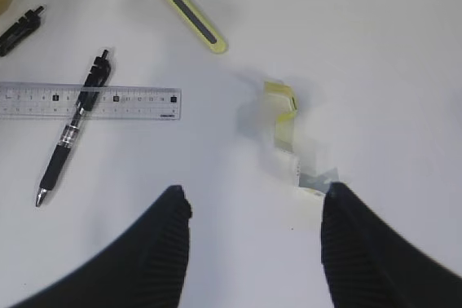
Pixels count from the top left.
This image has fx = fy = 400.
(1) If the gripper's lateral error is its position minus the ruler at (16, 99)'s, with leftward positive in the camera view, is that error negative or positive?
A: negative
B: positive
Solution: A
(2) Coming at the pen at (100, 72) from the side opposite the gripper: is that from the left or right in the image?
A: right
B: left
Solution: B
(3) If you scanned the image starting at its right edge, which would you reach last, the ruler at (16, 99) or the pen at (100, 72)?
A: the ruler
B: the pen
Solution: A
